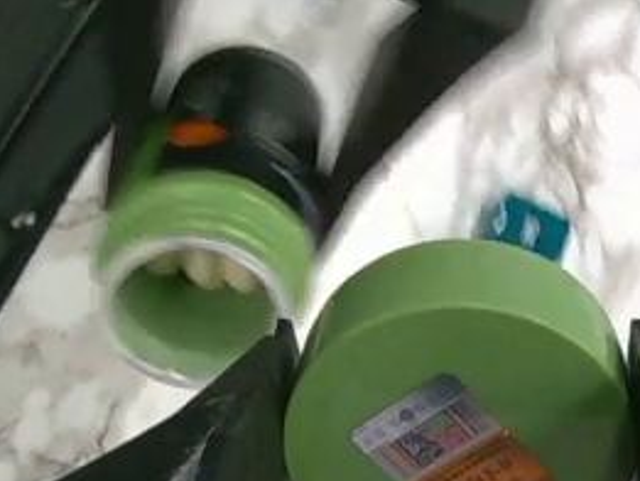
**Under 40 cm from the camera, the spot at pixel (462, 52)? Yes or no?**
Yes.

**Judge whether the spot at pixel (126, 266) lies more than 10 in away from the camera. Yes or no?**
No.

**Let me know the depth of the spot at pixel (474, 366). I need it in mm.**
Maybe 124 mm.

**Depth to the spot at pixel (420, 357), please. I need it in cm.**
About 12.5 cm.

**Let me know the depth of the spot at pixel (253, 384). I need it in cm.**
Roughly 12.5 cm.

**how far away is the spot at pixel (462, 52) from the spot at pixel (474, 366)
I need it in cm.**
It's about 10.9 cm.

